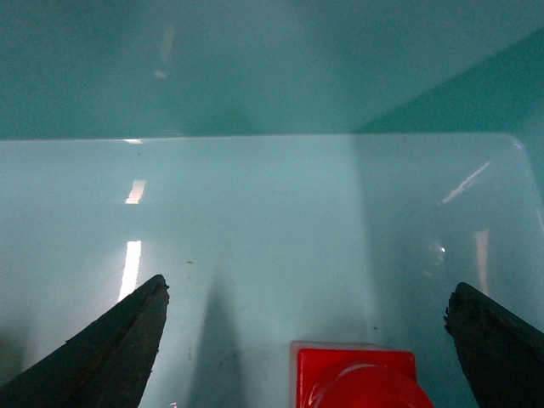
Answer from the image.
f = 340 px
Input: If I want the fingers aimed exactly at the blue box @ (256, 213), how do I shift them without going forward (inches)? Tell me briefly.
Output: Translate 0.7 inches left and 0.1 inches up.
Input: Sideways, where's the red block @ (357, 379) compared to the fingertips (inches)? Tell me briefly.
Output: Should be 0.3 inches right.
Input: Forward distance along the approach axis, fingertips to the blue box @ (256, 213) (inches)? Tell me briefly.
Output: 1.6 inches more.
